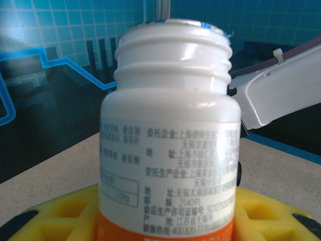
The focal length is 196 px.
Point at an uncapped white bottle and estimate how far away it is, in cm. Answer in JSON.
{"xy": [170, 125], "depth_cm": 4.7}
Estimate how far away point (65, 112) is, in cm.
55.8
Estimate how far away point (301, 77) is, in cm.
19.0
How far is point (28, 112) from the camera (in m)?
0.477
